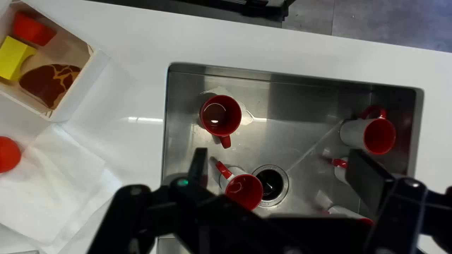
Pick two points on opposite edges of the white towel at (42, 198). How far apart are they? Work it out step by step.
Physical span ~ 18.3 cm
Endpoints: (13, 229), (88, 150)
Apparent span = sqrt((88 - 13)**2 + (229 - 150)**2) = 109 px
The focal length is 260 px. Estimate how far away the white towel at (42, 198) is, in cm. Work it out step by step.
Depth = focal length * physical span / apparent span = 260 * 18.3 / 109 = 43.7 cm
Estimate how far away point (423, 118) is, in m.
0.593
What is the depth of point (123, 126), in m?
0.459
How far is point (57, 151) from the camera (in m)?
0.426
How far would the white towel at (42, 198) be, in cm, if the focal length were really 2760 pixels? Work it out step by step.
Depth = focal length * physical span / apparent span = 2760 * 18.3 / 109 = 463.4 cm
